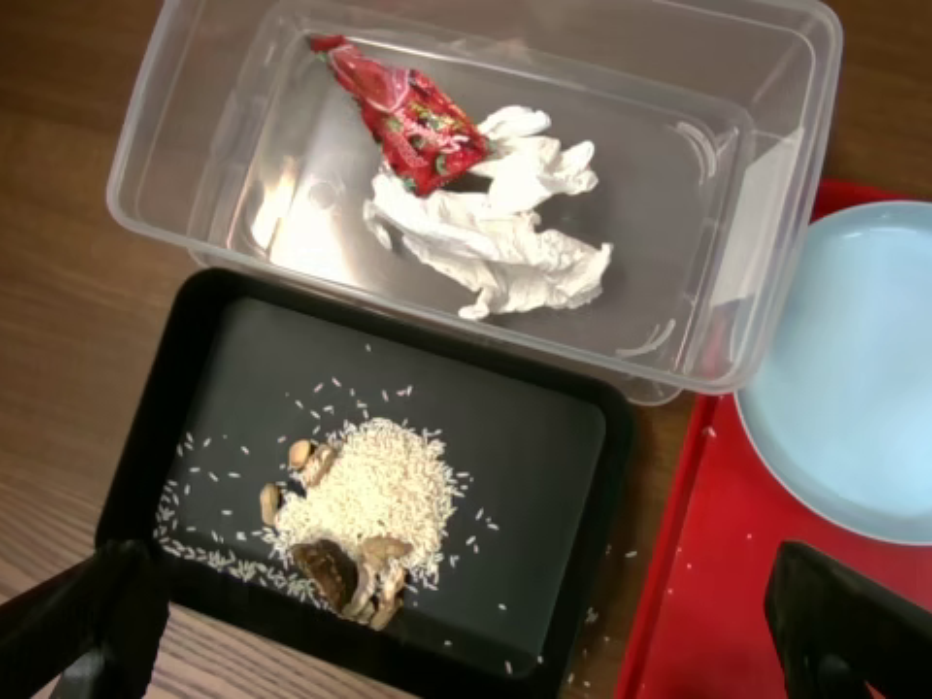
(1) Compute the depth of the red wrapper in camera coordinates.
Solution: about 0.363 metres
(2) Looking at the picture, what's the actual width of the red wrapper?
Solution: about 0.046 metres
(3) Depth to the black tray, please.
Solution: about 0.393 metres
